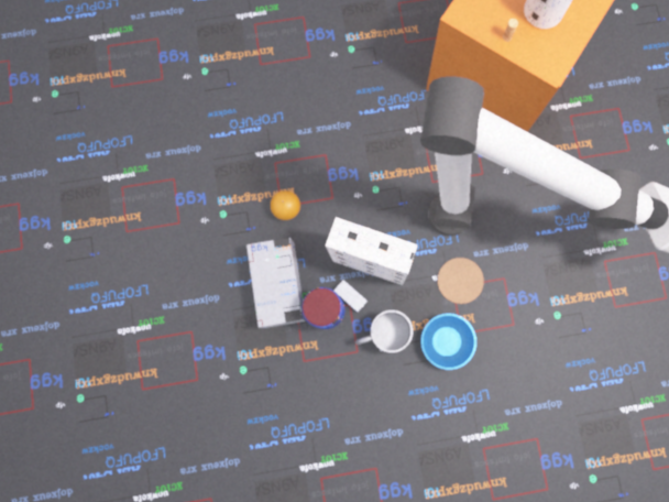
Query: What distance is there between the box at [275, 283] and the block at [350, 295], in meters? Number only.
Result: 0.16
Query: What's the distance to the mug at [390, 331] from the camera position, in meters? Number only.
Result: 1.27
Query: what depth is the surface at [454, 362] at
Measure in meters. Number only.
Result: 1.24
Query: Please tell me the depth of the bowl at [448, 341] as seen from the camera. Measure in meters. Number only.
Result: 1.26
